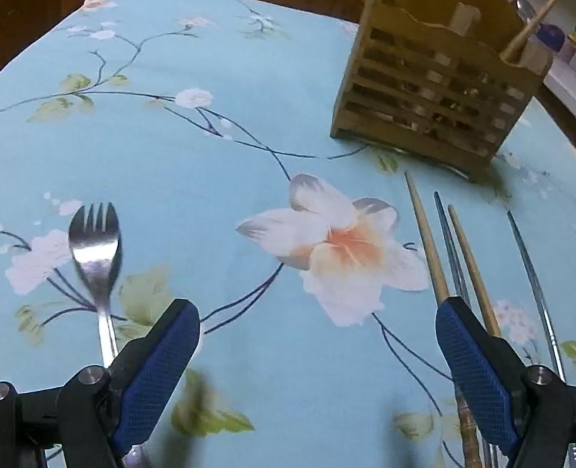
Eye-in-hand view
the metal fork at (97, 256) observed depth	16.7 centimeters.
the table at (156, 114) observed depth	25.0 centimeters.
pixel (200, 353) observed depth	15.3 centimeters.
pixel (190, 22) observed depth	37.7 centimeters.
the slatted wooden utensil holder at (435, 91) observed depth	23.7 centimeters.
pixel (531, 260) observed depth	24.1 centimeters.
